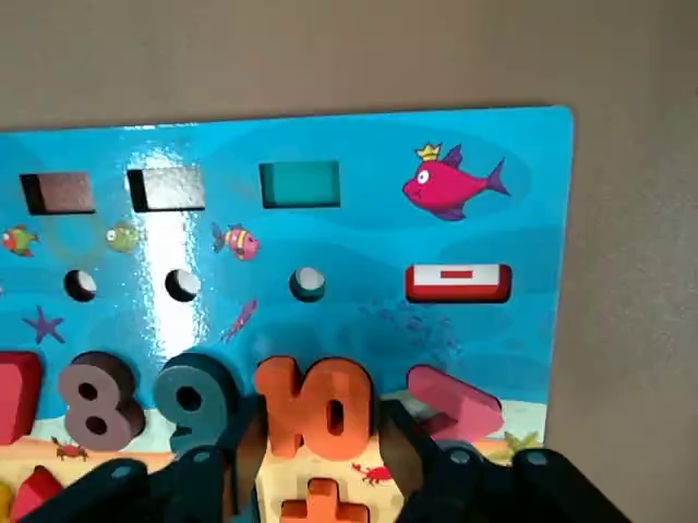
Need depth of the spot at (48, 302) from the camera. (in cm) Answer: Approximately 15.3cm.
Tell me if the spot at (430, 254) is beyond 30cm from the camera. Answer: Nope.
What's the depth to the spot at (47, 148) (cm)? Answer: Approximately 13.7cm.
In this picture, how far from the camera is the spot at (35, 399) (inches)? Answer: Approximately 6.5in.
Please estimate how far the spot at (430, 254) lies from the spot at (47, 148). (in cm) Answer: Approximately 12.9cm.
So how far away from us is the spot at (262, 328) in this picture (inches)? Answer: Approximately 5.8in.
